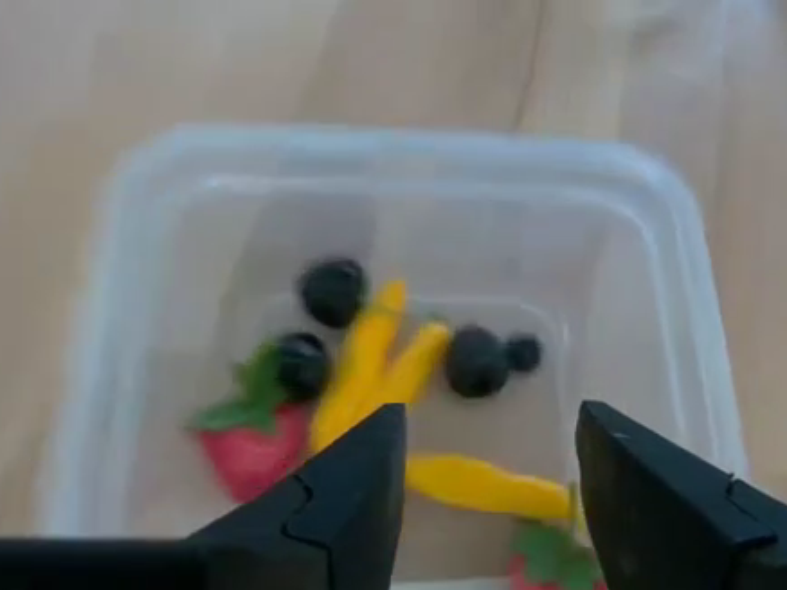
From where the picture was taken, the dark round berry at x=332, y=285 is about 19 cm away.
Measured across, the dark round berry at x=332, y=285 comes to 2 cm.
